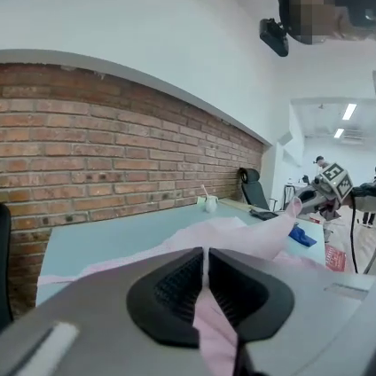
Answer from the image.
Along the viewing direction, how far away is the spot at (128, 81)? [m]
0.533 m.
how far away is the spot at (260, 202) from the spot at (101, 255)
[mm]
1356 mm.
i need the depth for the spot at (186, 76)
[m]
0.575 m.
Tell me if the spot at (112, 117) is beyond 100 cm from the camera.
No.
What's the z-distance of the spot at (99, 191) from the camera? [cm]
57.3 cm.
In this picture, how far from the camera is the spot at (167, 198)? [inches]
32.3 in.
